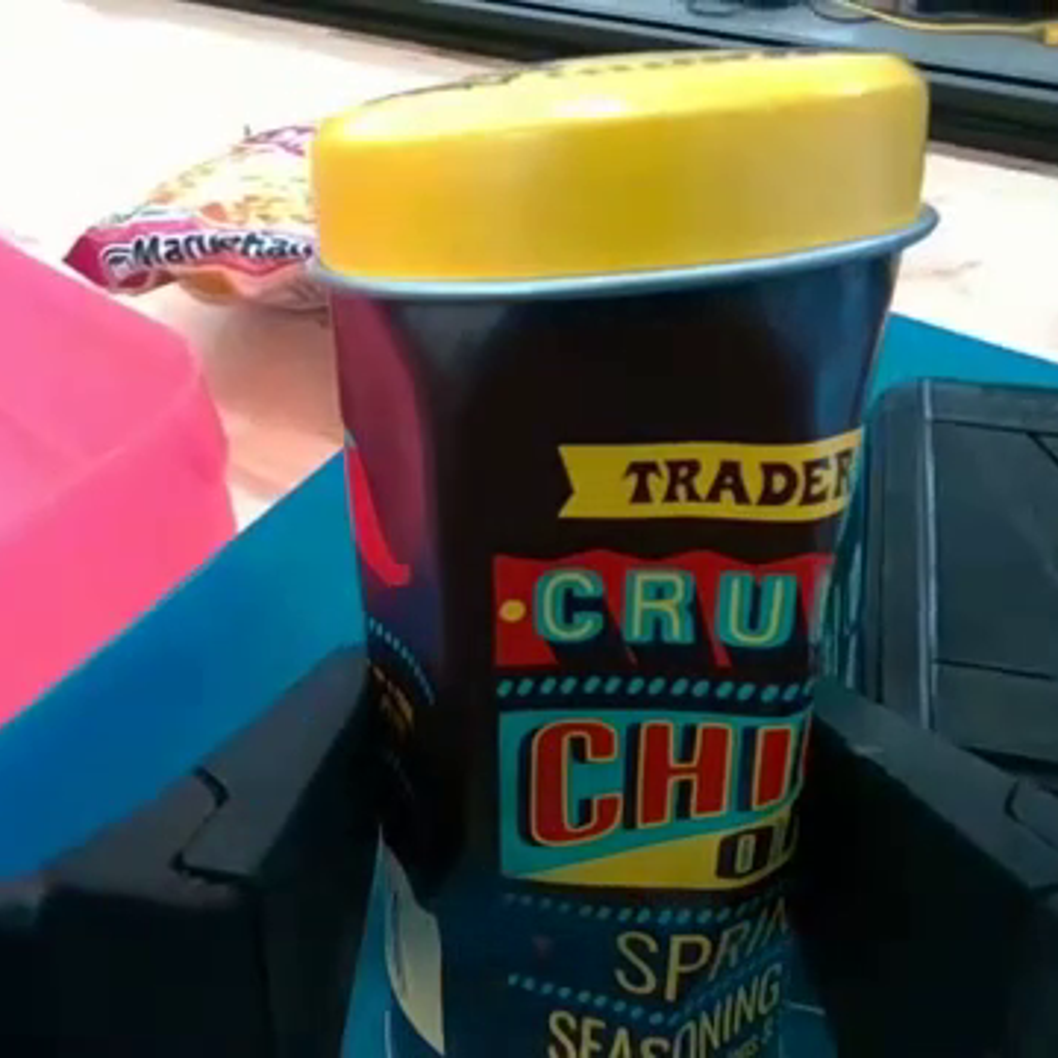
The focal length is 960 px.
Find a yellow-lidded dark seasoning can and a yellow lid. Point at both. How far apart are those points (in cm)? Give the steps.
Yellow-lidded dark seasoning can: at (618, 224), depth: about 6.0 cm
Yellow lid: at (624, 163), depth: about 5.8 cm
Offset across the image: about 0.3 cm
Depth offset = 6.0 - 5.8 = 0.2 cm
Distance = sqrt(offset across the image^2 + depth offset^2) = sqrt(0.3^2 + 0.2^2) = 0.4 cm
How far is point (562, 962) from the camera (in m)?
0.082
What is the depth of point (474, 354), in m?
0.065
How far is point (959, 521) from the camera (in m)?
0.112
